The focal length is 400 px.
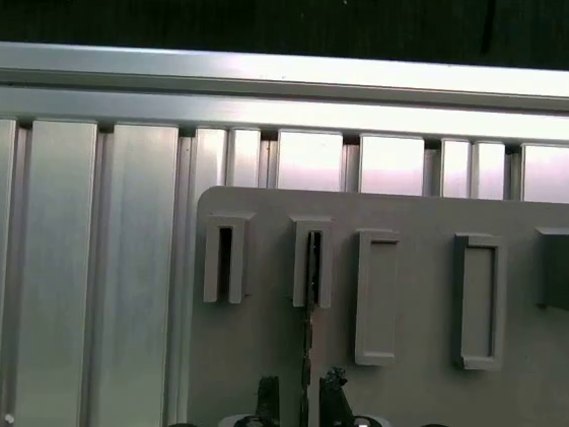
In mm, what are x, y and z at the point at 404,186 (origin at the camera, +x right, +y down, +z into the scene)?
(57, -13, 193)

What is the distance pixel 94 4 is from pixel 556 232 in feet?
3.85

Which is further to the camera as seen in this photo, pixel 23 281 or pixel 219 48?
pixel 219 48

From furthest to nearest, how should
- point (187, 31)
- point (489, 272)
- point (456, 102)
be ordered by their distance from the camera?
point (187, 31)
point (456, 102)
point (489, 272)

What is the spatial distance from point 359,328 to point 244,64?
0.435 ft

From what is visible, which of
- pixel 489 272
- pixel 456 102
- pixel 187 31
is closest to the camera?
pixel 489 272

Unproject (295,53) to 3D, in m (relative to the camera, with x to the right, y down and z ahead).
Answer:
(0.028, -0.407, 1.030)

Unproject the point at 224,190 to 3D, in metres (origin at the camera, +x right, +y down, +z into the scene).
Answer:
(-0.028, -0.011, 0.185)

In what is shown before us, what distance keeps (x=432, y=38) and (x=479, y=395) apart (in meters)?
1.06

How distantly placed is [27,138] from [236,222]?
11.7 centimetres

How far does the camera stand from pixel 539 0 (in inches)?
42.70

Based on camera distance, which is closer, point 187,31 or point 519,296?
point 519,296

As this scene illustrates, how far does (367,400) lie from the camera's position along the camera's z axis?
183 millimetres

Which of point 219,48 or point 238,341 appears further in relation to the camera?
point 219,48

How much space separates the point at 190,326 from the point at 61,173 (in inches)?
3.74

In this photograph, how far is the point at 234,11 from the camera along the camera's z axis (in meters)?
1.03

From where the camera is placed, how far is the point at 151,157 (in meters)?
0.19

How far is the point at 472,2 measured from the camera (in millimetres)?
1068

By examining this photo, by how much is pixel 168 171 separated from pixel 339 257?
0.09m

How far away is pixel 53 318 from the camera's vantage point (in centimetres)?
18.5

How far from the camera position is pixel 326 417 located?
13.6 centimetres

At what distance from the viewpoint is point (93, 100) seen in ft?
0.62

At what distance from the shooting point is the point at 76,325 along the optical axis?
18.5 cm
